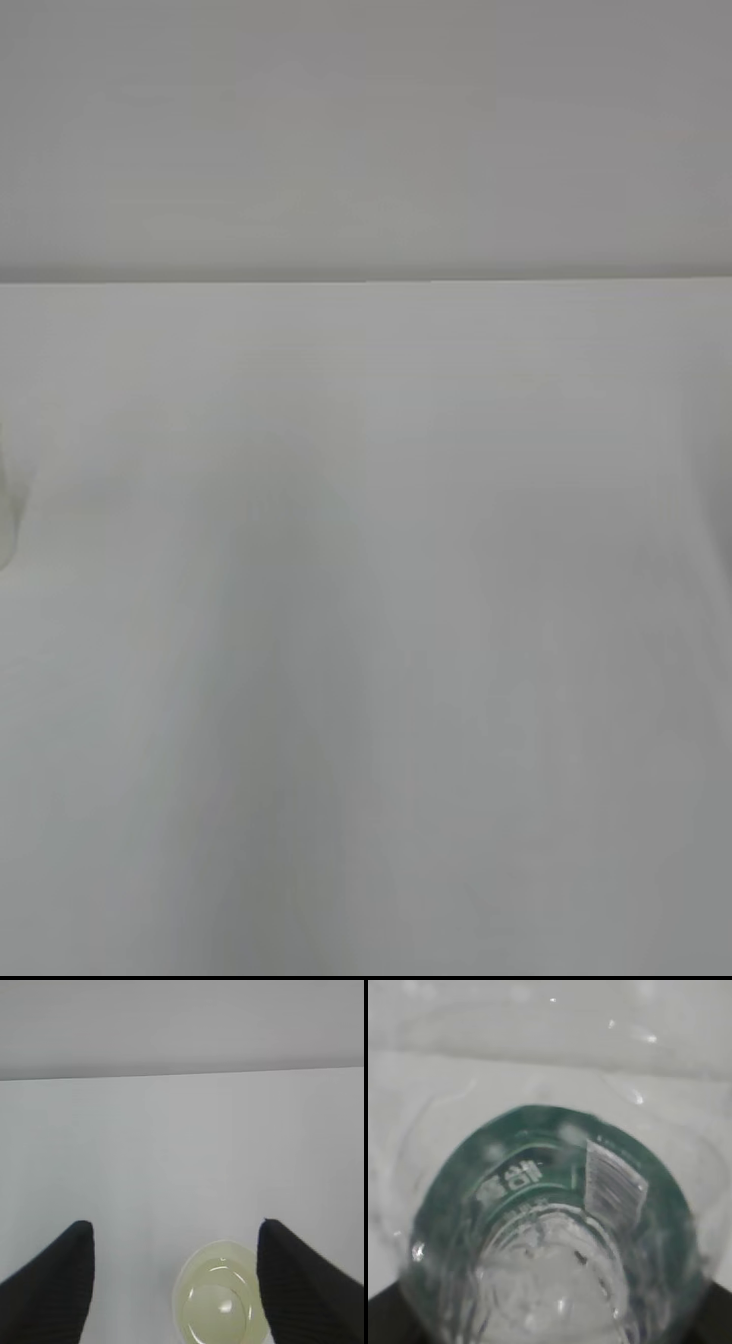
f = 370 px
The small white tapered paper cup seen at [221, 1303] sits on which side of the fingers, left or right?
Answer:
right
Along the gripper's forward direction, how far do the fingertips have left to the small white tapered paper cup seen at [221, 1303]? In inches, please. Just the number.
Answer:
5.7
State the up/down offset of the small white tapered paper cup seen at [221, 1303] from the gripper's pointing line in the end effector's frame. In inches, please. Just the number. Count up as positive.
Answer:
-6.2
